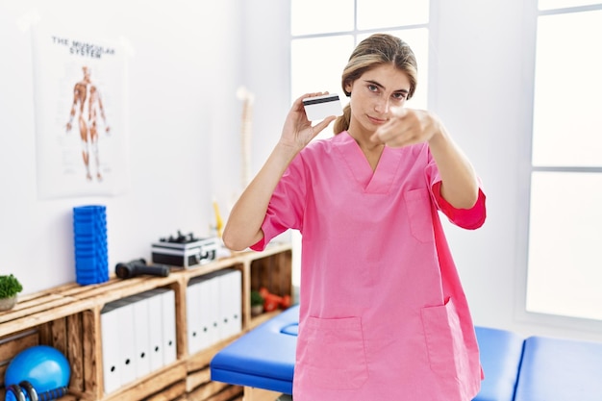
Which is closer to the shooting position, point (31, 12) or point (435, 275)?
point (435, 275)

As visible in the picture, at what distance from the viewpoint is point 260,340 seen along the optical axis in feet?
7.11

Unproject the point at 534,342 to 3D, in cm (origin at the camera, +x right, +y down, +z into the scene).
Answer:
(97, 59, 219)

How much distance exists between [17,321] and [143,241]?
93 centimetres

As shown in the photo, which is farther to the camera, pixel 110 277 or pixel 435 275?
pixel 110 277

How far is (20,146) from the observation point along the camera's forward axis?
80.4 inches

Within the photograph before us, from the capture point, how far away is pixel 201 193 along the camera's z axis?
305 cm

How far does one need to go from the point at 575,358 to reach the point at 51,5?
2.50 meters

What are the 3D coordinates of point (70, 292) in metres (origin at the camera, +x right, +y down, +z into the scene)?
(-0.93, 0.37, 2.12)

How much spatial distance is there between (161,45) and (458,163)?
2.20 meters

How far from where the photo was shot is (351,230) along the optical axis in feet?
3.58

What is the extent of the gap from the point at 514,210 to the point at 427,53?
0.96 m

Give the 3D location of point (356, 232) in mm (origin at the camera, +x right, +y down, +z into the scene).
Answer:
(115, 66, 1091)

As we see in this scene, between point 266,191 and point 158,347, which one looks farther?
point 158,347

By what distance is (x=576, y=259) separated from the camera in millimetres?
2621

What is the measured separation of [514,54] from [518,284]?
3.83 feet

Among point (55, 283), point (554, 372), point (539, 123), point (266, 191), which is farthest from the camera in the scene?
point (539, 123)

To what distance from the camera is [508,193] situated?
2678 millimetres

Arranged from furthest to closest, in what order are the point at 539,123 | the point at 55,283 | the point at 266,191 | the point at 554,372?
the point at 539,123
the point at 55,283
the point at 554,372
the point at 266,191

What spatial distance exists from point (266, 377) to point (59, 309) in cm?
79

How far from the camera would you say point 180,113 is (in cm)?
286

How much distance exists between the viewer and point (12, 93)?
2006 mm

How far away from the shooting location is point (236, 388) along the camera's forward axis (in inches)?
109
